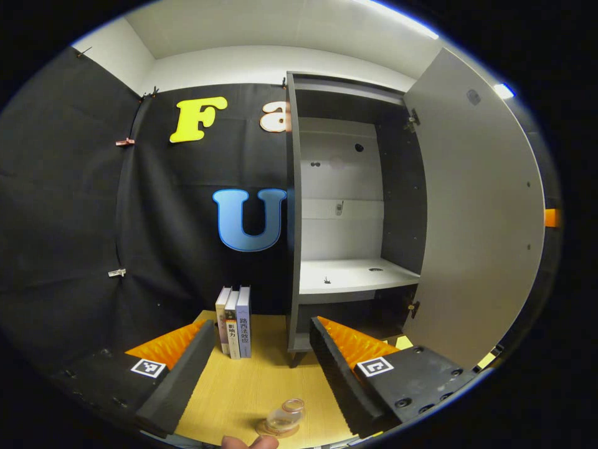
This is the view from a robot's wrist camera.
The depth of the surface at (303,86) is 16.7 inches.
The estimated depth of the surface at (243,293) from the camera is 22.4 inches.
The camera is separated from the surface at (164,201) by 29.4 inches.
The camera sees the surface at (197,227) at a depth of 31.1 inches.
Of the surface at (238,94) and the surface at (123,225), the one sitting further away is the surface at (238,94).
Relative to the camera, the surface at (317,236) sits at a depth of 28.4 inches.
